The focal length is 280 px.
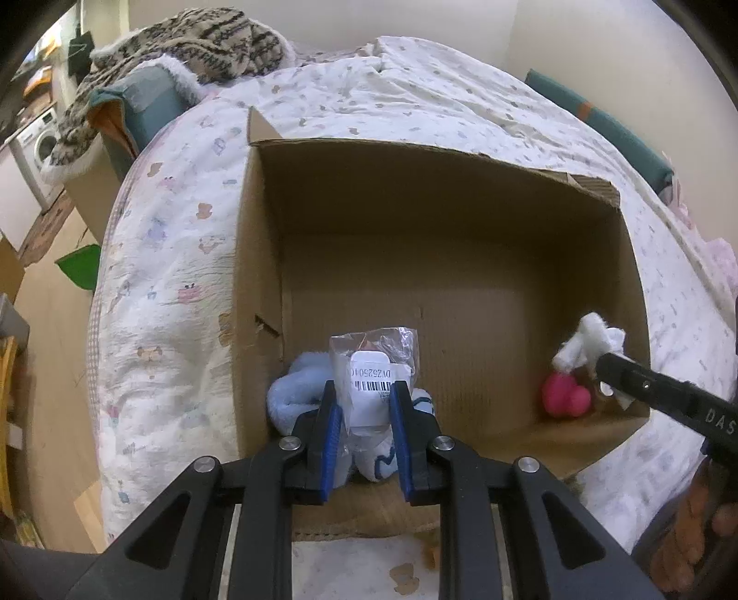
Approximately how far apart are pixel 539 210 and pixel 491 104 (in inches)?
36.47

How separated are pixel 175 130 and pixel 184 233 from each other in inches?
7.99

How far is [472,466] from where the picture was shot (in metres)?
0.067

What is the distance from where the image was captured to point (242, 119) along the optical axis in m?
0.370

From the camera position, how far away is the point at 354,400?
4.55 inches

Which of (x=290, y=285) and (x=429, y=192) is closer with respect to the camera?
(x=429, y=192)

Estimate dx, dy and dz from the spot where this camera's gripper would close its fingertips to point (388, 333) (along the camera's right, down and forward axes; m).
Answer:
(0.011, -0.026, 0.008)

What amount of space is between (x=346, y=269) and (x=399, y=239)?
51 mm

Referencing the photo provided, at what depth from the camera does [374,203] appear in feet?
0.584

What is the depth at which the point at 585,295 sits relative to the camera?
213 mm

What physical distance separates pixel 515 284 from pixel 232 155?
39.3 cm

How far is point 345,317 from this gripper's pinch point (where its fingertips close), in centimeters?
8.6

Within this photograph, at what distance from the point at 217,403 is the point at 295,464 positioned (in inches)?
5.99

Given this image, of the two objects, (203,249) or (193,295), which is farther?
(203,249)

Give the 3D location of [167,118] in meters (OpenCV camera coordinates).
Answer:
(-0.345, -0.342, 0.315)

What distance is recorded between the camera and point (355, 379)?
0.119 m

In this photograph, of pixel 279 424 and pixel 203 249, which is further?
pixel 203 249

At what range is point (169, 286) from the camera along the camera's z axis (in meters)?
0.217

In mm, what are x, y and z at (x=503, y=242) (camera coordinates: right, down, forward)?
(130, -68, 240)

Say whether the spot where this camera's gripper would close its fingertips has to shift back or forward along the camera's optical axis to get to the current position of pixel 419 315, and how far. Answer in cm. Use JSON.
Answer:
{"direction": "forward", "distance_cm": 8.7}

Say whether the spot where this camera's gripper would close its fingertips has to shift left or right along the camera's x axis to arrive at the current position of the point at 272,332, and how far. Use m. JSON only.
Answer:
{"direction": "left", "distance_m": 0.056}

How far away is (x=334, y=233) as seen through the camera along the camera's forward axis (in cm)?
21.7

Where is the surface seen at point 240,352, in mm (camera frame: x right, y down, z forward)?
(-48, 15, 101)

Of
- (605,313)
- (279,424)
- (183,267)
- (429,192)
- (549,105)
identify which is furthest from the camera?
(549,105)

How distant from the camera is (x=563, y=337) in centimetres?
23.6

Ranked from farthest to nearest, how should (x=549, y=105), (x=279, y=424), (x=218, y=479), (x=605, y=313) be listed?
(x=549, y=105)
(x=605, y=313)
(x=279, y=424)
(x=218, y=479)

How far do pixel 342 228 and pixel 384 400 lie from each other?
140mm
